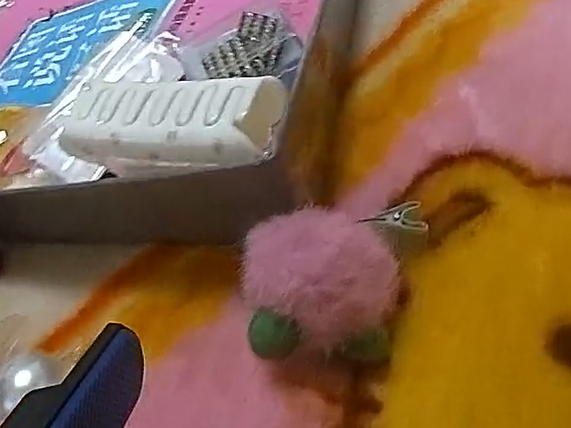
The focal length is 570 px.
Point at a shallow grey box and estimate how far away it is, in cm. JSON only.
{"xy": [203, 205], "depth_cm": 15.6}
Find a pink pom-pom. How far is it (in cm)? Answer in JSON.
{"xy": [316, 268], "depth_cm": 12.9}
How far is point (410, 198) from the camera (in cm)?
16.8
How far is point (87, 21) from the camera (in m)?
0.28
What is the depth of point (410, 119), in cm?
18.6
